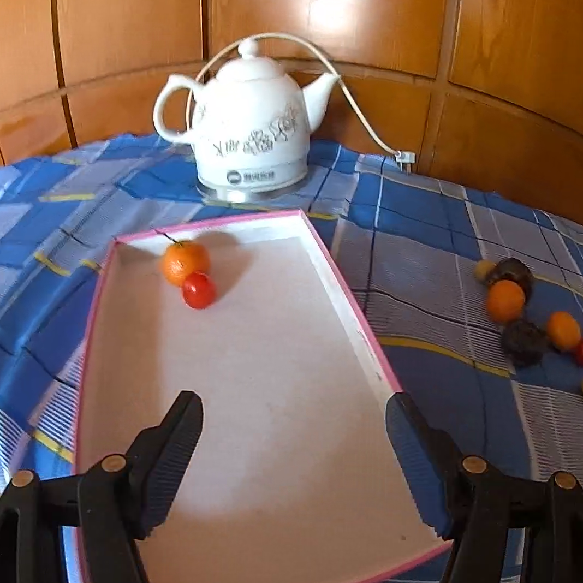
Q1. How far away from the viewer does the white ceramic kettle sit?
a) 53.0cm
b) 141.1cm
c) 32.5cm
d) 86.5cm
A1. c

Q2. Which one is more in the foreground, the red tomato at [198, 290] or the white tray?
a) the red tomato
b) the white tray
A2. b

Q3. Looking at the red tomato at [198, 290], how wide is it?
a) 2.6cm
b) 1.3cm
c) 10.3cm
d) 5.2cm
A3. a

